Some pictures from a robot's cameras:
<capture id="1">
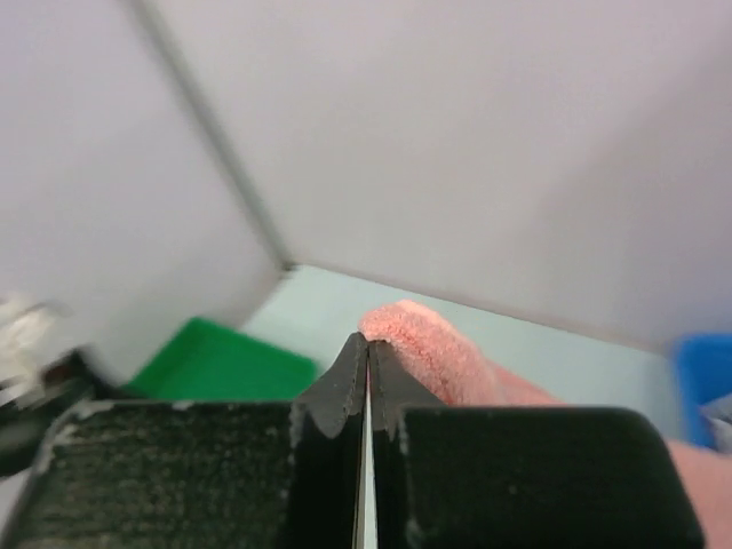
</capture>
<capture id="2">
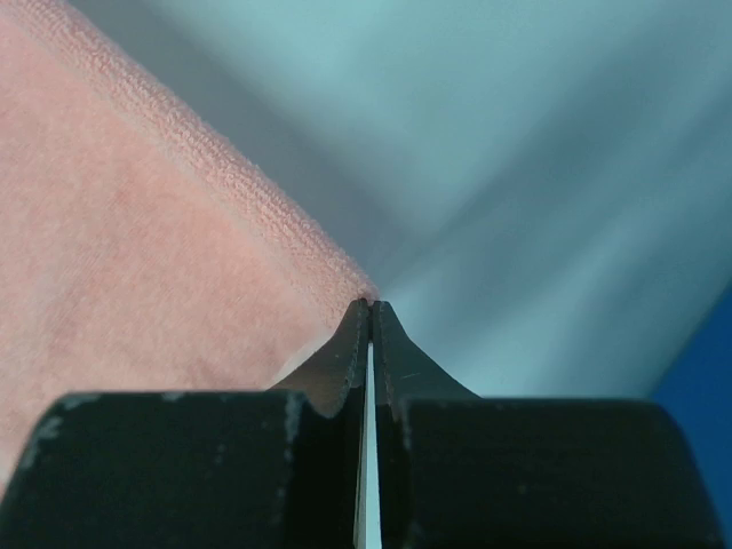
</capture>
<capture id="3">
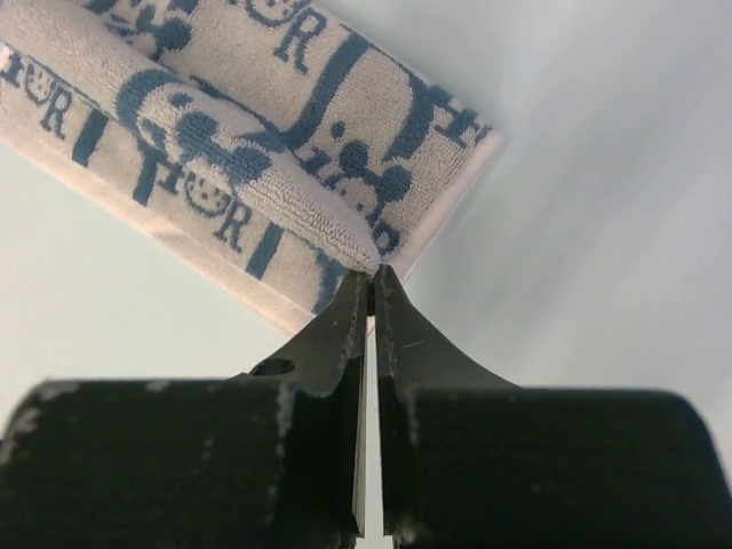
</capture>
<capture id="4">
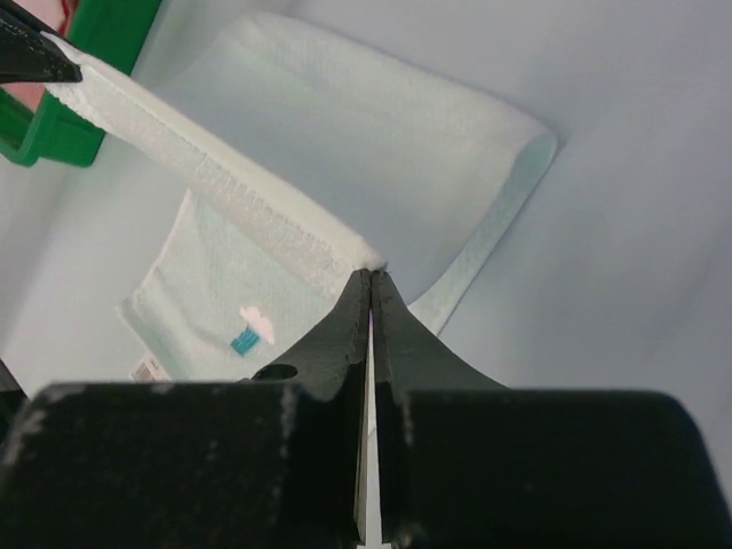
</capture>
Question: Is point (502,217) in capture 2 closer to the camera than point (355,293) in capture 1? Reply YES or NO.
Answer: YES

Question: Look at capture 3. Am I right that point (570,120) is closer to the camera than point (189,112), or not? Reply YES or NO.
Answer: NO

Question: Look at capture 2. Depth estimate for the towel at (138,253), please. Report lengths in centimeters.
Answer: 21.4

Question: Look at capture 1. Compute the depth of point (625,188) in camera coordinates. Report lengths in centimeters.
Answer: 50.7

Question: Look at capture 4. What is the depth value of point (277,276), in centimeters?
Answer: 31.2

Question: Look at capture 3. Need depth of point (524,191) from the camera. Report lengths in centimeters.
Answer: 22.8

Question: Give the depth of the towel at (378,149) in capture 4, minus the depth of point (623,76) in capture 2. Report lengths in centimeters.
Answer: 11.8

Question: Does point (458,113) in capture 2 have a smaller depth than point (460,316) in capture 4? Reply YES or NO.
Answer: YES

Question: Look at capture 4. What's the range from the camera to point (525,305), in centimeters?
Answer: 23.4

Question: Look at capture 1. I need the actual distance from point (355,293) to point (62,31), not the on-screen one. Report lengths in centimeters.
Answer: 64.7

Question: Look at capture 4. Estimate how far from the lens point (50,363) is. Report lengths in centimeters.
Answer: 42.0

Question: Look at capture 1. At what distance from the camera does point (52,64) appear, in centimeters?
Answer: 68.9

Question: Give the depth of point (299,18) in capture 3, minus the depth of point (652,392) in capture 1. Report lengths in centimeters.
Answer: -37.2

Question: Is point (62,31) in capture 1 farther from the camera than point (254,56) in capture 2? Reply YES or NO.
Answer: YES

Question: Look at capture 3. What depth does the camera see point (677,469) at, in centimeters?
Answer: 3.5

